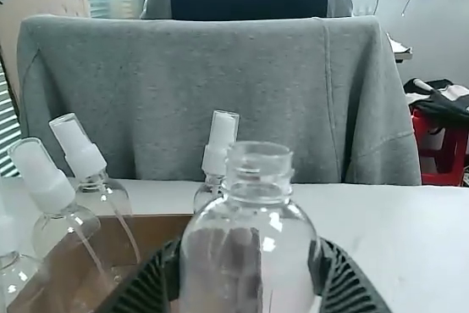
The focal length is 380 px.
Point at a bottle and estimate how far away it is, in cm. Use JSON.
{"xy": [251, 244], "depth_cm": 11.6}
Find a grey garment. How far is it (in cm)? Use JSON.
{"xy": [312, 85], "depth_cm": 47.1}
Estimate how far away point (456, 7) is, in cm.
185.3
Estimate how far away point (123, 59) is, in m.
0.479
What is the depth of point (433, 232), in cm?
40.8
